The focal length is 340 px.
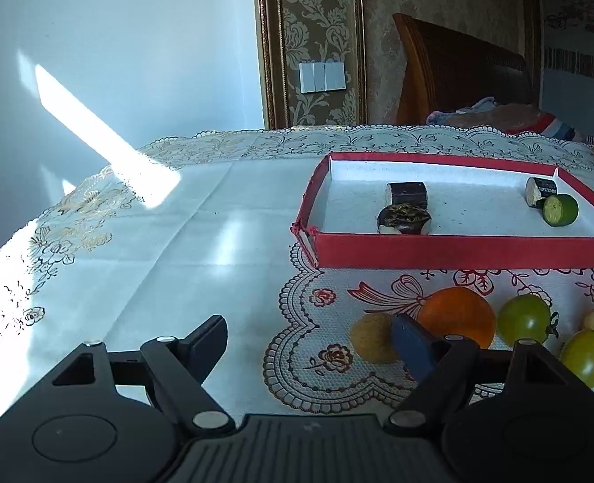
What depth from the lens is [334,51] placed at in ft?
2.98

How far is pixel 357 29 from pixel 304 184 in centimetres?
83.8

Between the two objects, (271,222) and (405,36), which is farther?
(405,36)

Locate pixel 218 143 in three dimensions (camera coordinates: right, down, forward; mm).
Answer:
(-149, -184, 608)

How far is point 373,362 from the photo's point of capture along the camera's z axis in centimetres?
16.2

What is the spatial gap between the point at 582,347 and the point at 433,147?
45.5cm

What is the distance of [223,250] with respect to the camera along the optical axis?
276mm

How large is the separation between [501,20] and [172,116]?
2225 millimetres

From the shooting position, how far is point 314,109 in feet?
3.11

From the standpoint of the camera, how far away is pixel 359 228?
0.963 ft

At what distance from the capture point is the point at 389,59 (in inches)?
43.97

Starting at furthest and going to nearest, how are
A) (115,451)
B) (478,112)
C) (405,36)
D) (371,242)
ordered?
1. (478,112)
2. (405,36)
3. (371,242)
4. (115,451)

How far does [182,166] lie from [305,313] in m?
0.37

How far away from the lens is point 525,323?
0.15 metres

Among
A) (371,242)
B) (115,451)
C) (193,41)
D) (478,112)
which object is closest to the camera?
(115,451)

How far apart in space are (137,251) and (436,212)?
11.30 inches

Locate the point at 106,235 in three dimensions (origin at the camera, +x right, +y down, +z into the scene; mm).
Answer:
(-202, -6, 316)

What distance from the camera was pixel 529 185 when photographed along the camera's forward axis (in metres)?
0.31

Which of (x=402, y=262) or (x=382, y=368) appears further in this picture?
(x=402, y=262)

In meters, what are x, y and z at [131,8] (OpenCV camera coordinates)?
(-0.403, -0.556, 0.593)

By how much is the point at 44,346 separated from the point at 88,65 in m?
0.71

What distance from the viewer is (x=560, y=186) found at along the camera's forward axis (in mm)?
330

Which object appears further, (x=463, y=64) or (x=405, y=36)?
(x=463, y=64)
